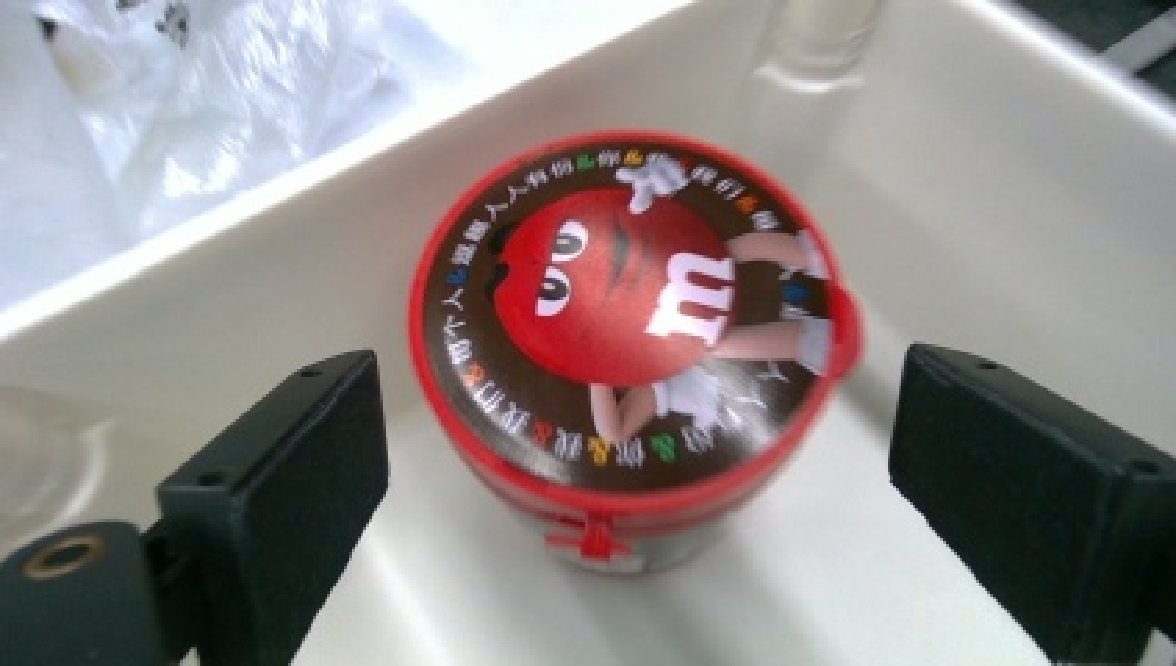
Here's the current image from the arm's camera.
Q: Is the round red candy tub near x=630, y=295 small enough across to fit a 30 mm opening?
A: No
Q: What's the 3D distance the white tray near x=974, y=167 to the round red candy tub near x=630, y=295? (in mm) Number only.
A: 86
